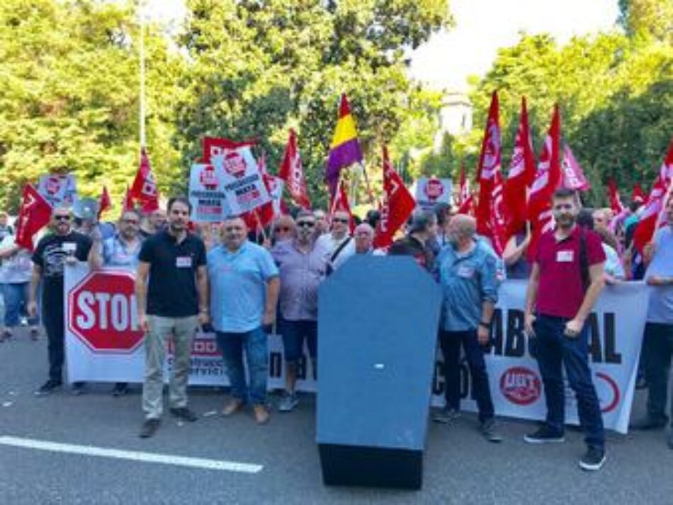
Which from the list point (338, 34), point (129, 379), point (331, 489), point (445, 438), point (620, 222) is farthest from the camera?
point (338, 34)

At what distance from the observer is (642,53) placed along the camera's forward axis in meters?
31.8

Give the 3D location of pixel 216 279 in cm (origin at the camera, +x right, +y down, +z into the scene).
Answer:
(-100, 23, 659)

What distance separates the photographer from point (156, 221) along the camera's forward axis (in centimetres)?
844

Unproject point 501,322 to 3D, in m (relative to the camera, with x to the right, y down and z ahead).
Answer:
(1.39, 0.59, 6.63)

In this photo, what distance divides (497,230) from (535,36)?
3341 cm

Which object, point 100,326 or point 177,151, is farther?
point 177,151

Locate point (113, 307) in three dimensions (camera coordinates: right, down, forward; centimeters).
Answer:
(-216, 54, 764)

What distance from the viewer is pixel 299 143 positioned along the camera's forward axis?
23250 mm

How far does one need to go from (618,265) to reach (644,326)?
1.76 ft

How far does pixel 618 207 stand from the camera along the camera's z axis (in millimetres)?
13281

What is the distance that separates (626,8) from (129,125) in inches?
1282

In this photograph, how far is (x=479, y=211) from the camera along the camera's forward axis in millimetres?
7648

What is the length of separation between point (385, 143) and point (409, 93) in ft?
5.65

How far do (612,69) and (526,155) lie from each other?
3126cm

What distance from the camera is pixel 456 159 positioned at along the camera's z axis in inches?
1859

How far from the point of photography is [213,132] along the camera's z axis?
878 inches

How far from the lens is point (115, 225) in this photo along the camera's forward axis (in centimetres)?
1000

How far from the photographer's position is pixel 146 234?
829 cm

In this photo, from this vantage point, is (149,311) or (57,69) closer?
(149,311)

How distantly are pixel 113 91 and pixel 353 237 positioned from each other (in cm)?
2310

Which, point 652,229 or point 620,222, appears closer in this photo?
point 652,229

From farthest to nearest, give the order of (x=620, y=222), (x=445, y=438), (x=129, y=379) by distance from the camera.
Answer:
(x=620, y=222), (x=129, y=379), (x=445, y=438)
